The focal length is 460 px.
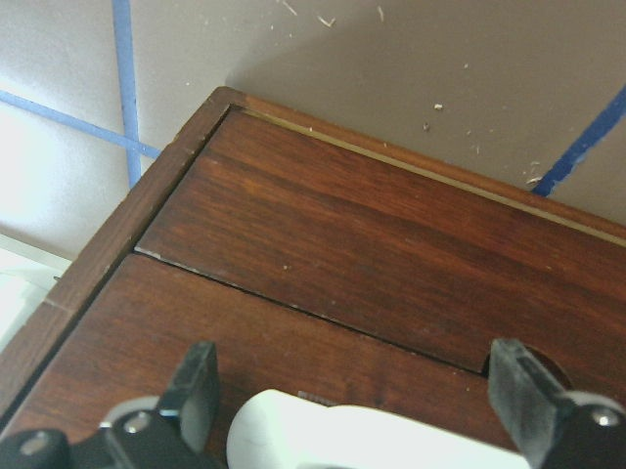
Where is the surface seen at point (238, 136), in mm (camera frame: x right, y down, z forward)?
(-40, -47, 223)

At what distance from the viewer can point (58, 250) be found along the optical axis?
43.4 centimetres

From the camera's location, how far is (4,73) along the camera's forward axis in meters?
0.286

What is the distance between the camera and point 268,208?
198mm

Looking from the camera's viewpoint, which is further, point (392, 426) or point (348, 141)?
point (348, 141)

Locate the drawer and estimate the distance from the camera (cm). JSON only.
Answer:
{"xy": [176, 322], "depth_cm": 15.8}

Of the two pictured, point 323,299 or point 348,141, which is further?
point 348,141

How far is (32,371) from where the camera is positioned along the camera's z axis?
13.8cm

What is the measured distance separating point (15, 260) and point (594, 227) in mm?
498

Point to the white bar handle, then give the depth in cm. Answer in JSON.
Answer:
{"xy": [362, 441], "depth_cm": 14.8}

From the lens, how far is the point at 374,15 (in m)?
0.200

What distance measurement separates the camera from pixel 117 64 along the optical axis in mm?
257

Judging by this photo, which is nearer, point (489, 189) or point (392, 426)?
point (392, 426)

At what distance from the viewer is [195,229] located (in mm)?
183

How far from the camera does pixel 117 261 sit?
0.169 meters

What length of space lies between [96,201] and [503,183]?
0.974 feet

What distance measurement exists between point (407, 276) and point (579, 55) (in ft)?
0.381

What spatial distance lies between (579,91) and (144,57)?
21.8cm

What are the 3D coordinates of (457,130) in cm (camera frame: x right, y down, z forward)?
(6.9, -5.2, 23.0)
